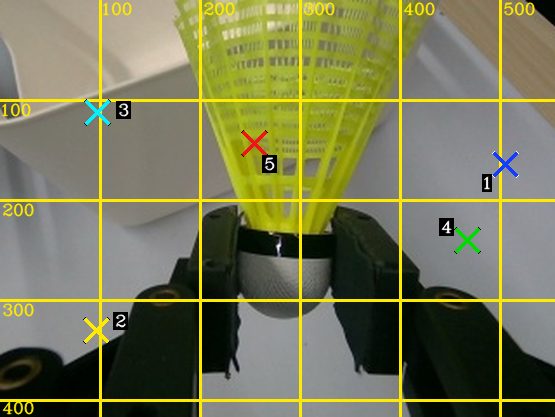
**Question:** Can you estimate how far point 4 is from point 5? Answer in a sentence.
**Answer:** In the real scene, point 5 and point 4 are separated by 243 millimeters, point to point.

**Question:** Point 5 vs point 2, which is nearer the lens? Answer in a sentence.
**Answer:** Out of point 5 and point 2, closest to the camera is point 5.

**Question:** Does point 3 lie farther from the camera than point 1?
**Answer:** no

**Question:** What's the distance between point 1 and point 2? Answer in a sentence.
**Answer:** In the real scene, point 1 and point 2 are separated by 324 millimeters, point to point.

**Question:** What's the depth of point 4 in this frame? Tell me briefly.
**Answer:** The photo places point 4 at a depth of 275 millimeters.

